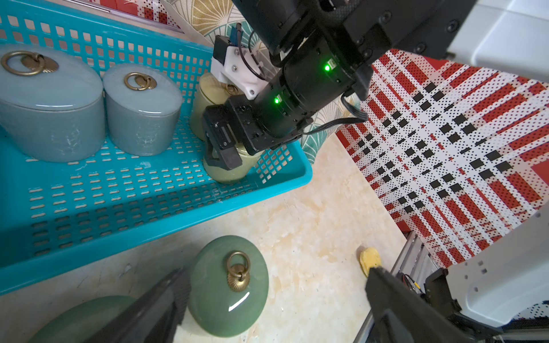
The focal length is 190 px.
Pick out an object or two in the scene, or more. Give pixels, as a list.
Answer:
- basket (119,226)
- pale canister (227,175)

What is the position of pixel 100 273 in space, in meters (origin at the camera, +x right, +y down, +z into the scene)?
(-0.181, 0.101, 0.197)

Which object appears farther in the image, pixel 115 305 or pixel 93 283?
pixel 93 283

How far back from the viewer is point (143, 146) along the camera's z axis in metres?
0.260

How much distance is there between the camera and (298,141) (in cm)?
32.8

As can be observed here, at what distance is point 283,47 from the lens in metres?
0.166

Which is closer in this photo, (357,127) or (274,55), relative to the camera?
(274,55)

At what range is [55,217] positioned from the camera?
0.199 meters

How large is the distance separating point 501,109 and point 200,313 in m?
0.713

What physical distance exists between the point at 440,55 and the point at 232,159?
0.195 metres

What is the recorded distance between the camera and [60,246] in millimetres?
191

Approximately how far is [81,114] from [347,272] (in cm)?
45.6

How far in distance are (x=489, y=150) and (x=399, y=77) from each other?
29.0 centimetres

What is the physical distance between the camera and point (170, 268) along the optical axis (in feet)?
0.756

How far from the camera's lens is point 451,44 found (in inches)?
4.79

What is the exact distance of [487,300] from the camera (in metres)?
0.243

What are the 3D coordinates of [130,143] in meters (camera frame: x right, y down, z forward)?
(-0.192, -0.032, 0.253)
